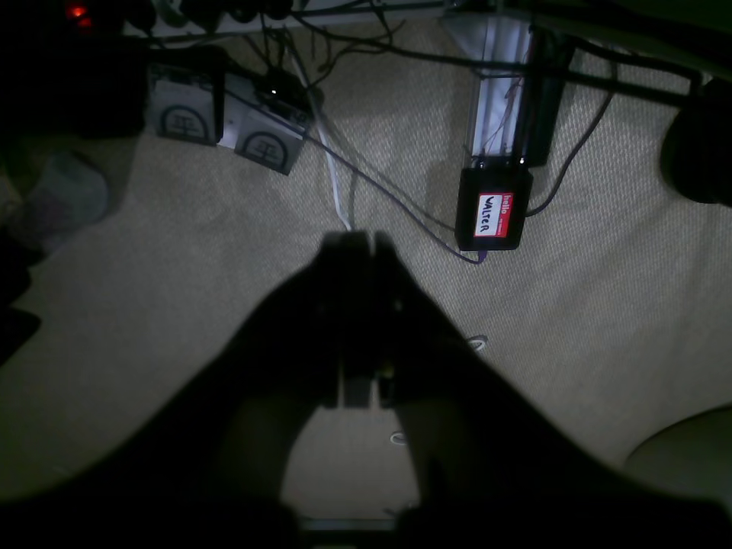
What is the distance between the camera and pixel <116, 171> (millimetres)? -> 658 millimetres
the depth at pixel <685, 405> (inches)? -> 37.7 inches
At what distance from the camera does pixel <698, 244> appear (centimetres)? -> 72.4 centimetres
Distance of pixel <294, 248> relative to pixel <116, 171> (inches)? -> 12.3 inches
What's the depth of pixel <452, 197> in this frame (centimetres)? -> 67.6 centimetres
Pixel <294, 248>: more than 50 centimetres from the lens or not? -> Yes
